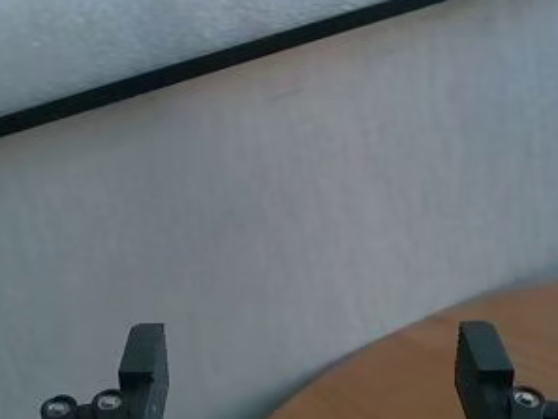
Judging by eye, the spot at (386, 350) is 558mm from the camera.
The spot at (256, 324) appears at a camera distance of 527mm.
The range from the camera to the spot at (132, 299) is 486mm.
The spot at (549, 363) lies at roughly 501mm from the camera.
